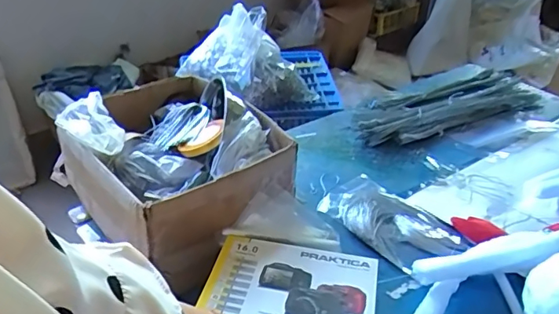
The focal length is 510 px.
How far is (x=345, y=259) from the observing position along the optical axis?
70.5 cm

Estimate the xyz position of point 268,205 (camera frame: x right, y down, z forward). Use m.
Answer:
(-0.018, 0.074, 0.783)

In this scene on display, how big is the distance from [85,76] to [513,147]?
1802 mm

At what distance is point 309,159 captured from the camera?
1.10 metres

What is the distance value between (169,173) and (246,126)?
0.15 m

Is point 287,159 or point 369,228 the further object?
point 369,228

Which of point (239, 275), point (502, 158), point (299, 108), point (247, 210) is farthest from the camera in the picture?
point (299, 108)

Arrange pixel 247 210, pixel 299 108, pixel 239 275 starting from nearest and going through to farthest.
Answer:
pixel 239 275
pixel 247 210
pixel 299 108

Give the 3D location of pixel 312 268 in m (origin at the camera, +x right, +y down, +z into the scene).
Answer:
(0.045, 0.151, 0.691)

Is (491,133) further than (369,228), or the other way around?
(491,133)

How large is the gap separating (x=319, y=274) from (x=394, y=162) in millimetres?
501

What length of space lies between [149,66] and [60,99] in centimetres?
70.0

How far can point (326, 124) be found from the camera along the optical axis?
1.28 m

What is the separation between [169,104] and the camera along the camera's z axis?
95.4 cm

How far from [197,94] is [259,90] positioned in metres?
0.46

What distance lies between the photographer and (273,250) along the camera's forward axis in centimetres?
71.4

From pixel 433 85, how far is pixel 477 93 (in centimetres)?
14.6

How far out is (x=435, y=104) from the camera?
4.334 feet

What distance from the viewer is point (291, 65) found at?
148.4cm

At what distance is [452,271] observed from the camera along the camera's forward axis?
746mm

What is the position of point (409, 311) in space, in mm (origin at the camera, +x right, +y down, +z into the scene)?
(194, 230, 756)

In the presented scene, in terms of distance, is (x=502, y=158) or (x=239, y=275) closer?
(x=239, y=275)

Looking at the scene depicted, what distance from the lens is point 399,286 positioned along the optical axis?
80.8cm
